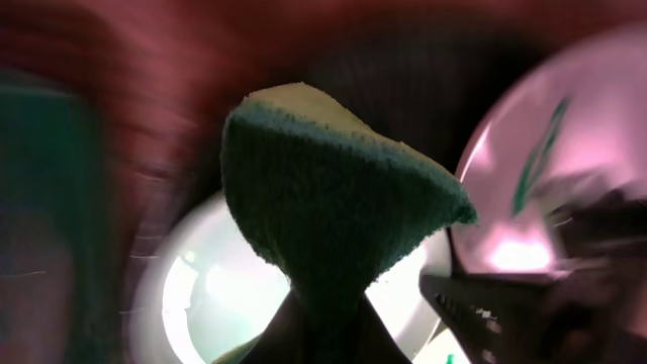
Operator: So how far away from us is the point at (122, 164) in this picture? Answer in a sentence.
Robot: Its depth is about 6.2 in.
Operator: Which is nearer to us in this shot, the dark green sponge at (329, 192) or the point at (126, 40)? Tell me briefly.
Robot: Closer: the dark green sponge at (329, 192)
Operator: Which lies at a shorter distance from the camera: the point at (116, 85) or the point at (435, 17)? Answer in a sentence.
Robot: The point at (116, 85) sits closer.
